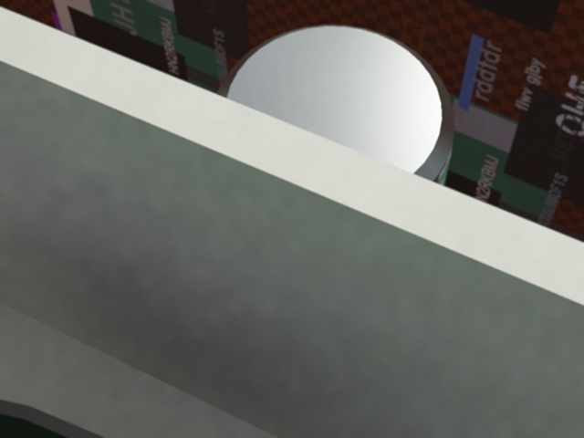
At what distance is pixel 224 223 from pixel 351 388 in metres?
0.072

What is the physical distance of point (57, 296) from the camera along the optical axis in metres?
0.346

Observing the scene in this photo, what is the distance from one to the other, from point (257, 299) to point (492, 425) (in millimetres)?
67

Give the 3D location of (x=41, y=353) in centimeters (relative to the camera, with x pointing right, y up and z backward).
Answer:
(-9.0, -4.8, -37.4)

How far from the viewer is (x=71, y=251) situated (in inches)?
12.02

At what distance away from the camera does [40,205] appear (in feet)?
0.944

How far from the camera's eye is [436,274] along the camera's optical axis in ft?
0.703

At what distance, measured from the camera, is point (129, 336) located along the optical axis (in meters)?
0.345

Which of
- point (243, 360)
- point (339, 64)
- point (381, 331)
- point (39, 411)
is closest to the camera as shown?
point (39, 411)

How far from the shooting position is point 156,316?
0.316m

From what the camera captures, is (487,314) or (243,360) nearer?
(487,314)

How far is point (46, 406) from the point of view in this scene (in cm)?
36.4

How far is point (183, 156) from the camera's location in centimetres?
22.5

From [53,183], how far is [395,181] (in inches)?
4.00

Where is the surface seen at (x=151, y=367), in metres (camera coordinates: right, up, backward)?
(-0.049, -0.051, -0.361)

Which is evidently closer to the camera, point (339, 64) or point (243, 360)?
point (339, 64)

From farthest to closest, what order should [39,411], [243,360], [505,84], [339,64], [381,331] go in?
1. [505,84]
2. [243,360]
3. [339,64]
4. [381,331]
5. [39,411]

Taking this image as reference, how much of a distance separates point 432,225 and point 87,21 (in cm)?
83.2

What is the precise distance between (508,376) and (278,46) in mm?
113

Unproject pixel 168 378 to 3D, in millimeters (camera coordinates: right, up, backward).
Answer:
(-43, -55, -362)

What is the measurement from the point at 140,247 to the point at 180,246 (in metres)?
0.018

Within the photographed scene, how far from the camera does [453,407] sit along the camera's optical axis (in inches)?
10.46
